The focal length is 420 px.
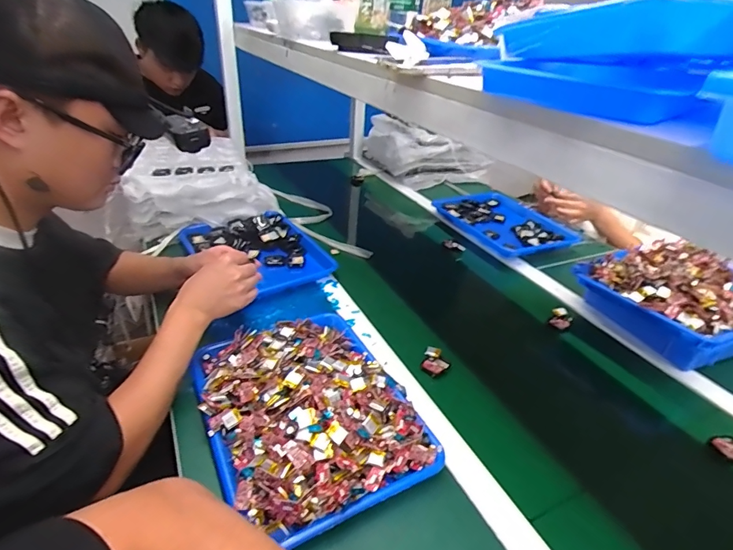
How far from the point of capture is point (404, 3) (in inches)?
29.35

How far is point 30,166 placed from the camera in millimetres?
500

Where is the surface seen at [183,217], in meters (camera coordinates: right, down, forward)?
(-0.415, -0.131, 0.966)

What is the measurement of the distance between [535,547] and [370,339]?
36.2 centimetres

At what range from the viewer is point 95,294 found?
73.6 centimetres

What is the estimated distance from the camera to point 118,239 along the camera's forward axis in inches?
42.72

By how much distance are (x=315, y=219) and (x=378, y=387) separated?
1.994 ft

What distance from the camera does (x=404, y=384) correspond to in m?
0.596

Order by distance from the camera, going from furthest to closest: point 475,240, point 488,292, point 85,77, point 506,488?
point 475,240, point 488,292, point 506,488, point 85,77

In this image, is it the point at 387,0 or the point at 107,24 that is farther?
the point at 387,0

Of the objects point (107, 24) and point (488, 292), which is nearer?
point (107, 24)

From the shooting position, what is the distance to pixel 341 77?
65.8 centimetres

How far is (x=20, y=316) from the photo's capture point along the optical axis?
1.400 feet

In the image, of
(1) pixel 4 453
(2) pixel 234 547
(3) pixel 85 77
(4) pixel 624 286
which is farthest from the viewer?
(4) pixel 624 286

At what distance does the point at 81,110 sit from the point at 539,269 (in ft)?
2.783

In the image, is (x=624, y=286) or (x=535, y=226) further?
(x=535, y=226)

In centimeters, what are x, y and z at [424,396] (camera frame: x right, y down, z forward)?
(8.2, 17.3, 60.2)

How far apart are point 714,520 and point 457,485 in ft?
1.710

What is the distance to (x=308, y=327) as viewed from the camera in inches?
25.73

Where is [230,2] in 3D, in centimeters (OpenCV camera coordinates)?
(-36.7, -73.5, 114.3)

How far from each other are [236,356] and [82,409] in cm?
18.6

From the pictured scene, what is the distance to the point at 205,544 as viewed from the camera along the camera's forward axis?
284 millimetres

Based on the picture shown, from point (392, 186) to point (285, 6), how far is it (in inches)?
23.83
